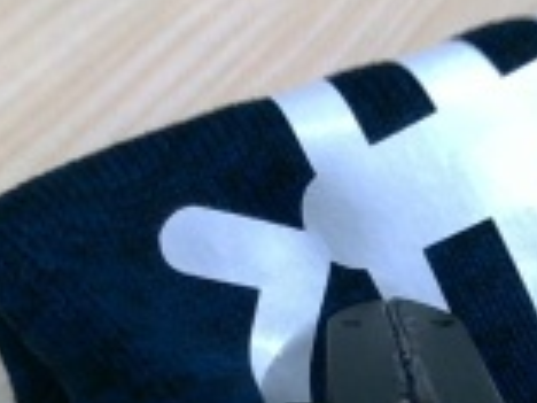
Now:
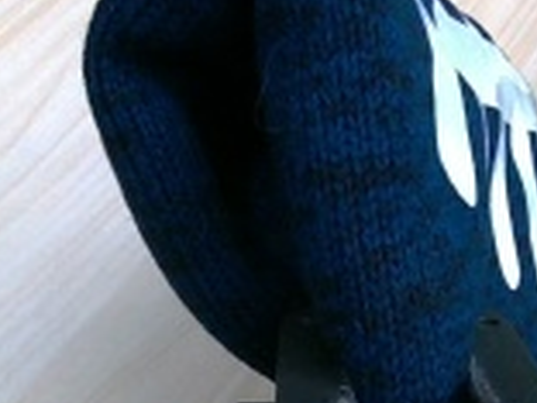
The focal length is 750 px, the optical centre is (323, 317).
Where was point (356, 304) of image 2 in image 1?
moved
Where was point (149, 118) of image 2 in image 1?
moved
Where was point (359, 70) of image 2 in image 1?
moved
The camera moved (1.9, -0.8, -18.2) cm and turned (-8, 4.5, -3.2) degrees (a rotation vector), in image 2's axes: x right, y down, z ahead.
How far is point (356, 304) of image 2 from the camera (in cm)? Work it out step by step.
Match in image 1: it moved, so can't triangulate
Estimated depth ≈ 8.6 cm
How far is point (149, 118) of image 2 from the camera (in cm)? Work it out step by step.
Match in image 1: it moved, so can't triangulate
Estimated depth ≈ 10.2 cm
